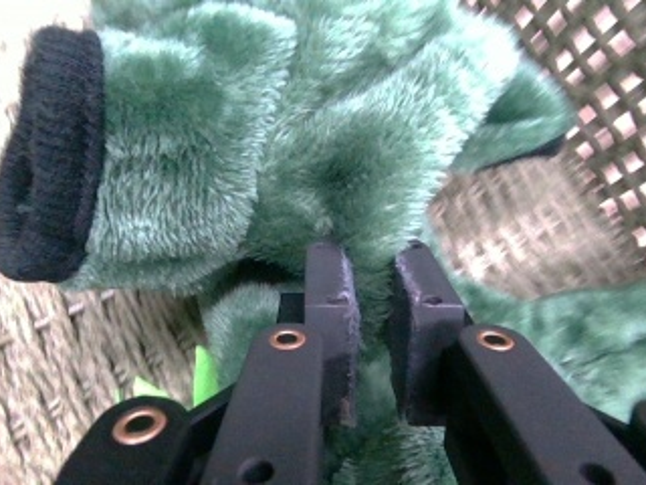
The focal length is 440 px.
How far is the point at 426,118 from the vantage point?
0.091m

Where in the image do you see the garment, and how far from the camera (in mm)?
[301,142], 102 mm

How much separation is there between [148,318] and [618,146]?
0.177 meters

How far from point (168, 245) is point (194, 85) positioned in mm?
34

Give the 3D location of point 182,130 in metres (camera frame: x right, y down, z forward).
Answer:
(-0.029, -0.023, 0.090)

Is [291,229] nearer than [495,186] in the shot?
Yes

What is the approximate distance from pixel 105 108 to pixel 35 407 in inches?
4.04

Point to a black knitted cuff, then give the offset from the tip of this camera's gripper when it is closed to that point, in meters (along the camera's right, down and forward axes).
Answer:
(49, 152), offset (-0.063, -0.025, -0.029)

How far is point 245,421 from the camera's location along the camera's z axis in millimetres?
55

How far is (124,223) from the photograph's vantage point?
0.091m

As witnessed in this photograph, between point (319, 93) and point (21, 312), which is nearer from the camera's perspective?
point (319, 93)

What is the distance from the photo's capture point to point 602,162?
0.167 meters

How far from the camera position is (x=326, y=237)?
0.103 meters

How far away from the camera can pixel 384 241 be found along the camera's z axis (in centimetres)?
9.6

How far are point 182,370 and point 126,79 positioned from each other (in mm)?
95

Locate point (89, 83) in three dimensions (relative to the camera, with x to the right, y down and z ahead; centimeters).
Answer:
(-4.5, -3.1, 8.4)

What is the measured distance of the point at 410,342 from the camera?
0.254 ft

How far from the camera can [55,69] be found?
83mm
